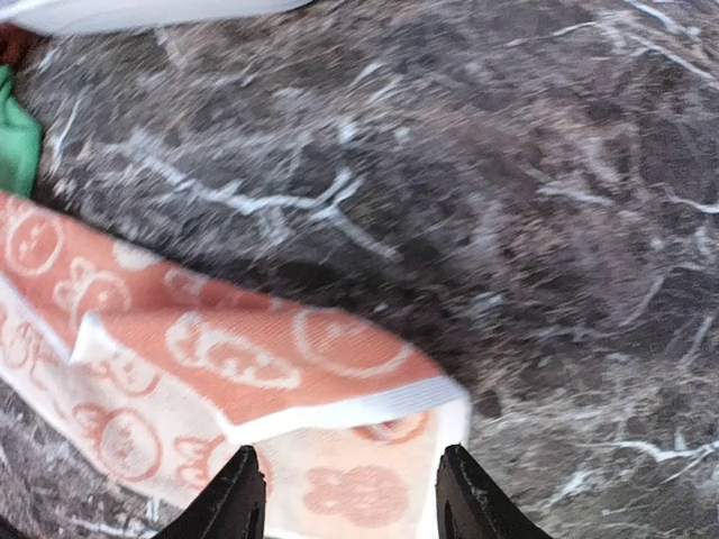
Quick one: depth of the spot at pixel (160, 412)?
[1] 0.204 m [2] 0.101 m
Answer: 1
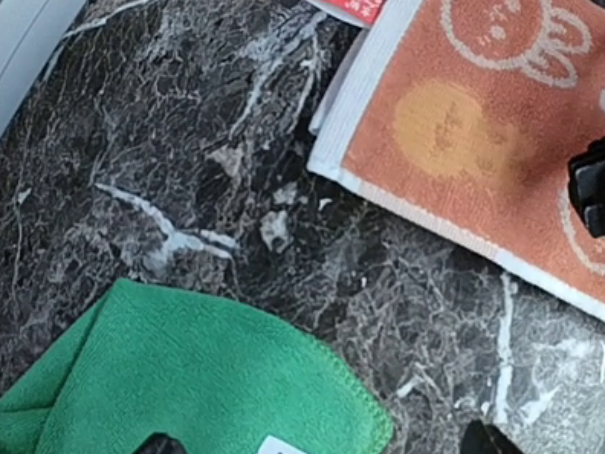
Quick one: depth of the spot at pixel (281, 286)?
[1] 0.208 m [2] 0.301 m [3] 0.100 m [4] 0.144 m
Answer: 1
